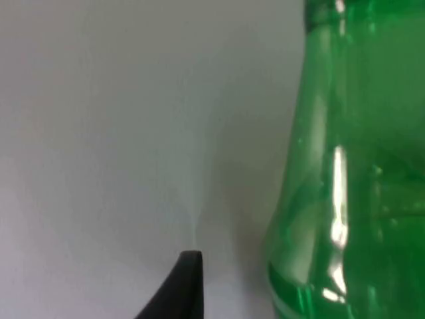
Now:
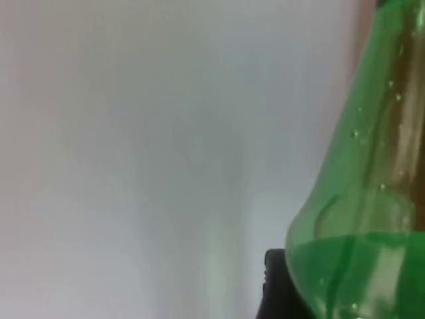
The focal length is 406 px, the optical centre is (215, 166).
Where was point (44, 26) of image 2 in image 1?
out of view
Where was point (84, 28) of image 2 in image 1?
out of view
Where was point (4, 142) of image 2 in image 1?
out of view
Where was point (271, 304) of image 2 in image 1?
on the gripper
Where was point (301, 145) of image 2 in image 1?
out of view
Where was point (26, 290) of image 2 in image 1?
out of view
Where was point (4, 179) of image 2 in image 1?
out of view
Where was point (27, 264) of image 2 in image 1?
out of view
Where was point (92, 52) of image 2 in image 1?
out of view
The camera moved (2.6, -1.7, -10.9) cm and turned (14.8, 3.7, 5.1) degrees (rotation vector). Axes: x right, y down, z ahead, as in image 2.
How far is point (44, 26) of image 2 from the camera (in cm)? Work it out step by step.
Match in image 1: out of view, so can't triangulate
Depth by eye ≈ 21.0 cm
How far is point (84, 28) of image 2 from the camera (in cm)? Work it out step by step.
Match in image 1: out of view, so can't triangulate
Depth by eye ≈ 21.4 cm
